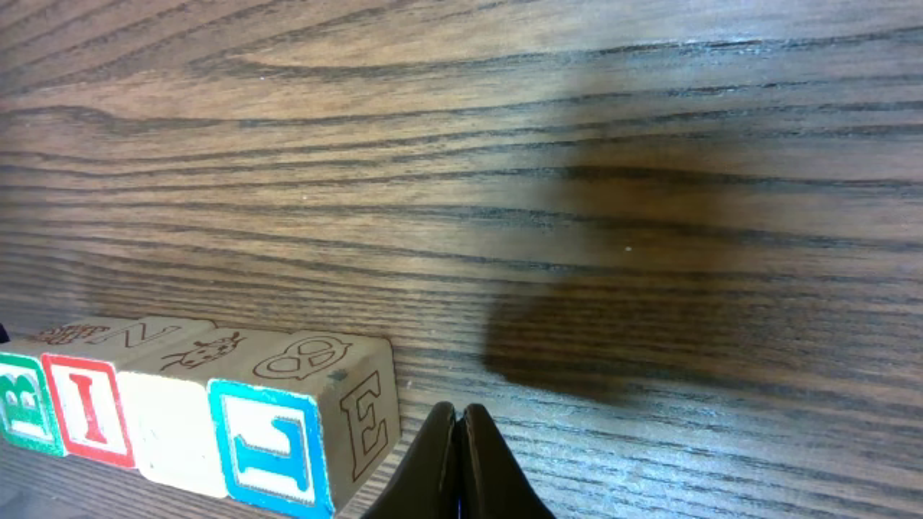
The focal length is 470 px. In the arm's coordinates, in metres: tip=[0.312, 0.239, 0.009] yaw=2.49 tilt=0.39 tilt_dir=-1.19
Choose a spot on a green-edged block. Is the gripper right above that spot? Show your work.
Green-edged block: at (26, 410)
Going straight down, the gripper lands at: (482, 388)
Gap right in the image ≈ -0.125 m
Gap up in the image ≈ -0.016 m
Image right, in the arm's axes = (cos(yaw), sin(yaw)) = (cos(2.49), sin(2.49)) = (-0.795, 0.606)
Image up, in the arm's axes = (-sin(yaw), cos(yaw)) = (-0.606, -0.795)
Move = gap right × image right + gap up × image up = -0.125 × (-0.795, 0.606) + (-0.016) × (-0.606, -0.795) = (0.109, -0.063) m
Target = tip + move = (0.312, 0.239) + (0.109, -0.063) = (0.421, 0.176) m
Length of the move = √(0.109² + (-0.063)²) = 0.126 m
Lined up (within 0.02 m)? 0.126 ≥ 0.02, so no
